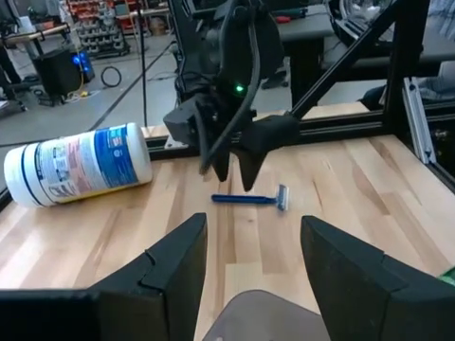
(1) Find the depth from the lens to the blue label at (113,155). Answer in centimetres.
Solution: 48.2 centimetres
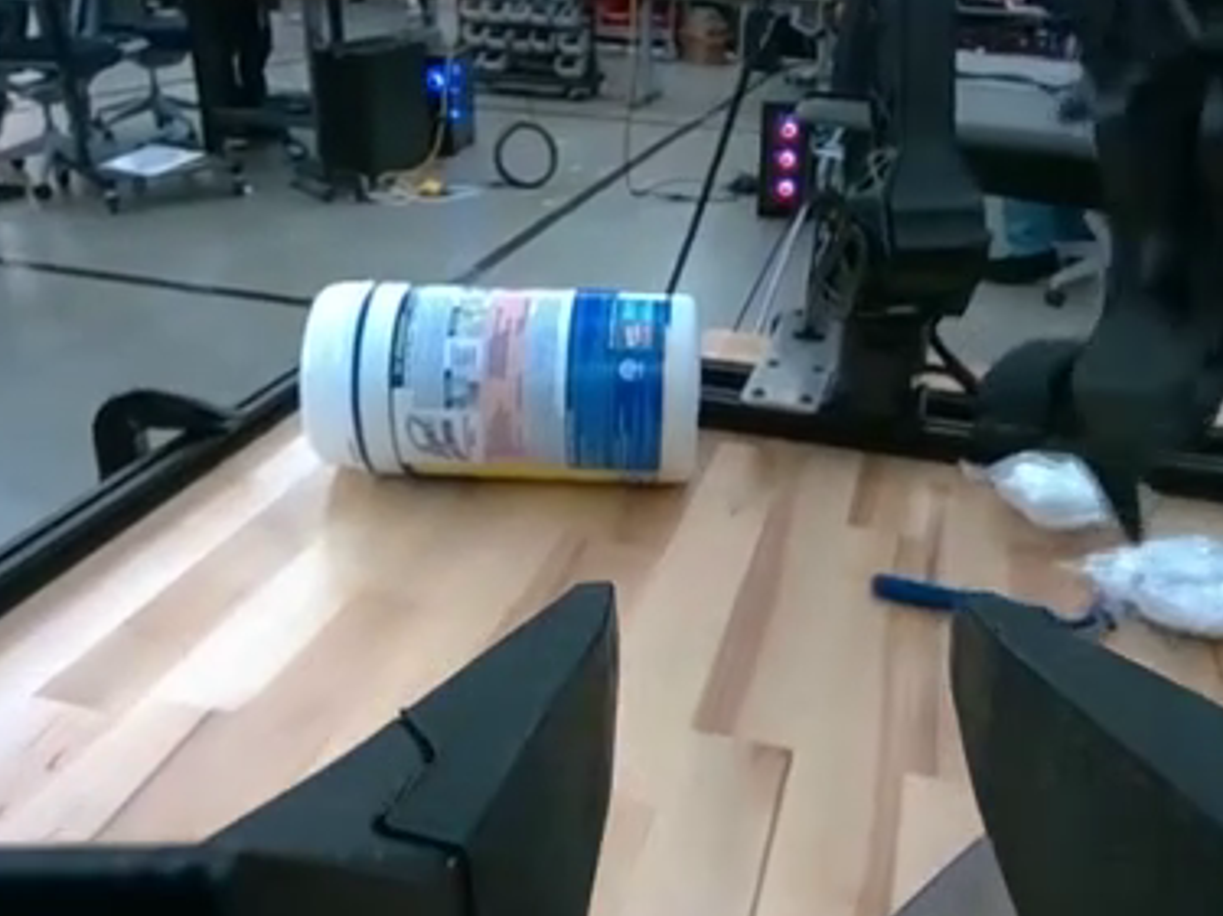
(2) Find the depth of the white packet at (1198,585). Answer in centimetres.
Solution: 50.2 centimetres
